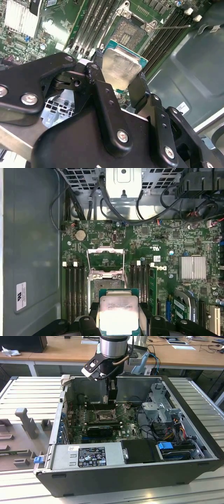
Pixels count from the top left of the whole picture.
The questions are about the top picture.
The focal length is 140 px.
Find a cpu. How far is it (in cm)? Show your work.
Position in the image: (122, 64)
Opposite edges: (103, 57), (134, 77)
Size in the image = sqrt((134 - 103)**2 + (77 - 57)**2) = 37 px
Real size ~ 4.0 cm
Distance = focal length * real size / size in the image = 140 * 4.0 / 37 = 15.1 cm
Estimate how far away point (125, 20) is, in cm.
22.1
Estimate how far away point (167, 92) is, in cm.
23.6
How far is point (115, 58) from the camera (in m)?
0.137
